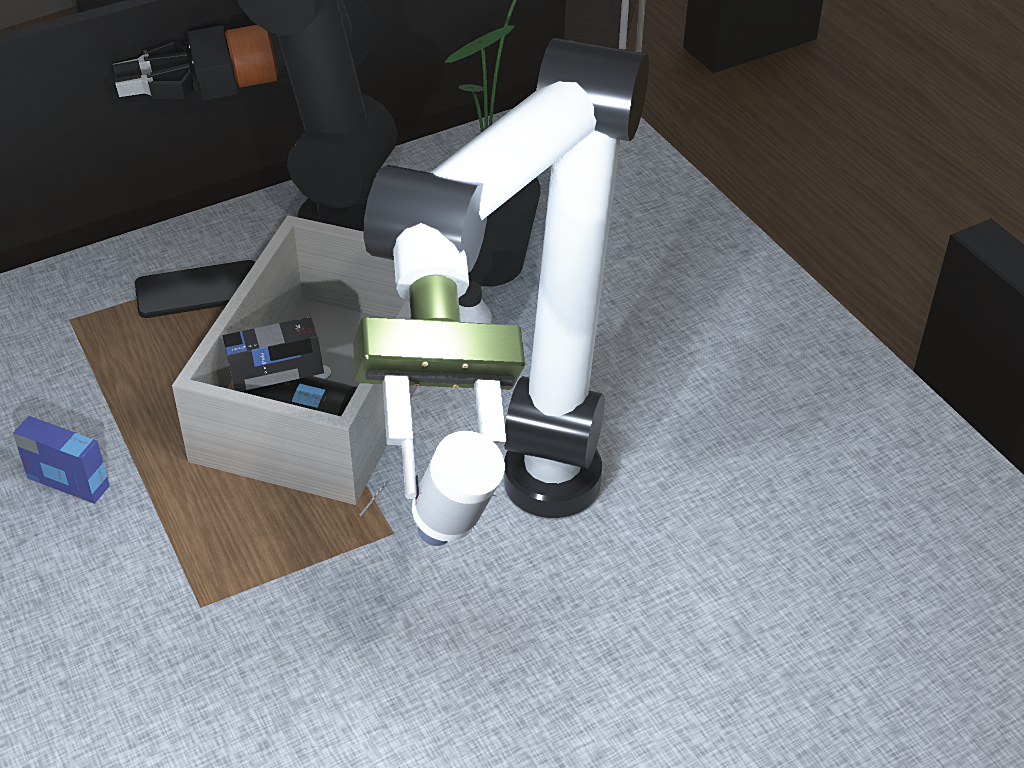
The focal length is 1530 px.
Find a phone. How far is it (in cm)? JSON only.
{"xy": [189, 288], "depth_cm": 189.0}
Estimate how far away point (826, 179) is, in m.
3.411
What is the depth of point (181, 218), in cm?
200.1
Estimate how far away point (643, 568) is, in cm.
159.9
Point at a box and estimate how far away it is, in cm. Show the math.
Location: (273, 354)
Opposite edges: (228, 363), (318, 344)
Size in the image = √((318 − 228)² + (363 − 344)²) = 92 px
True size ≈ 9.7 cm
Distance from the camera = focal length × true size / size in the image = 1530 × 9.7 / 92 = 161.3 cm
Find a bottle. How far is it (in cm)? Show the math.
Location: (457, 487)
Opposite edges: (425, 474), (486, 505)
Size in the image = √((486 − 425)² + (505 − 474)²) = 68 px
True size ≈ 5.3 cm
Distance from the camera = focal length × true size / size in the image = 1530 × 5.3 / 68 = 119.2 cm
